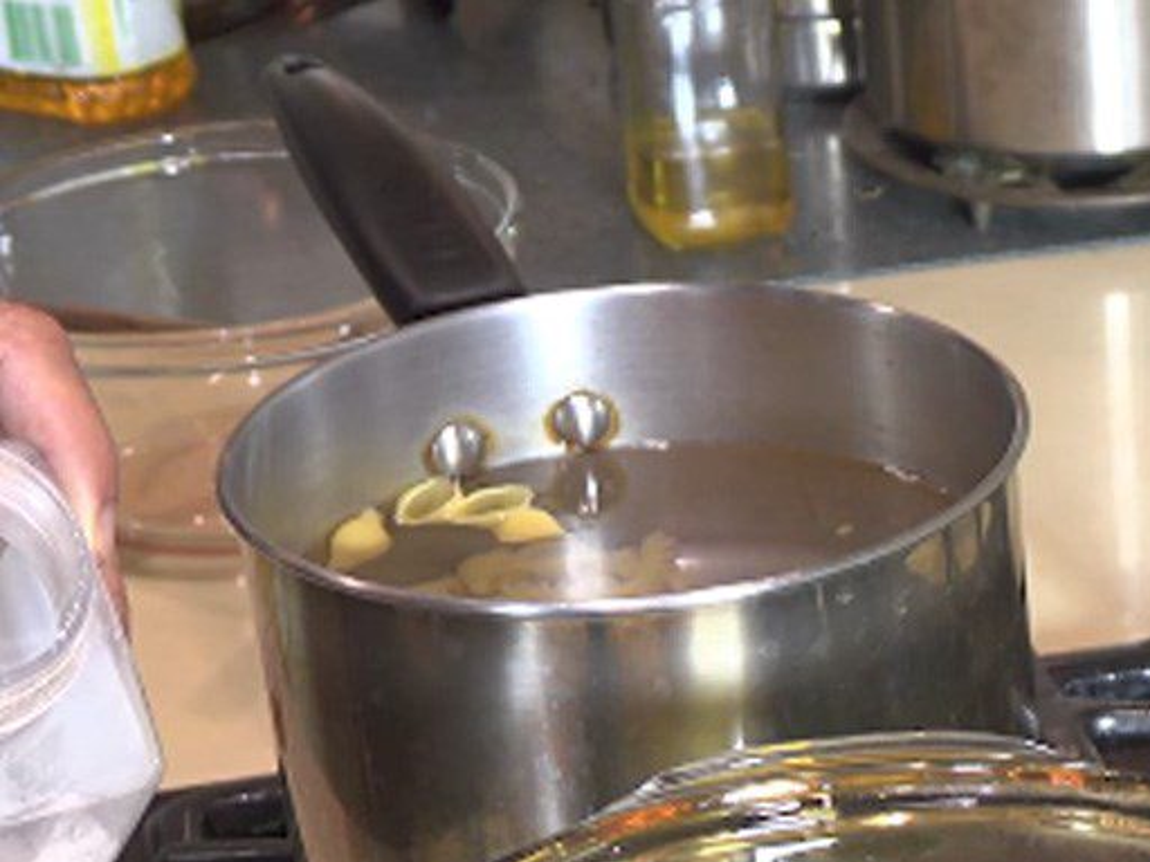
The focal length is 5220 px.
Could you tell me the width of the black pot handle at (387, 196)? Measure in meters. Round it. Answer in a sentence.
To fit around the black pot handle at (387, 196), the fingers should spread 0.03 meters.

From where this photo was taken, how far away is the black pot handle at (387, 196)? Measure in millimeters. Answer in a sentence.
The black pot handle at (387, 196) appears at a camera distance of 1445 millimeters.

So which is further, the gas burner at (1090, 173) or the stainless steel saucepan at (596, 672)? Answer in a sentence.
Seen from the camera, of the gas burner at (1090, 173) and the stainless steel saucepan at (596, 672) the further one is the gas burner.

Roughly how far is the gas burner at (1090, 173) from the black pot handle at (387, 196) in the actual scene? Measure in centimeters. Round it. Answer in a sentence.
Measured in 3D, the distance from the gas burner at (1090, 173) to the black pot handle at (387, 196) is 45 centimeters.

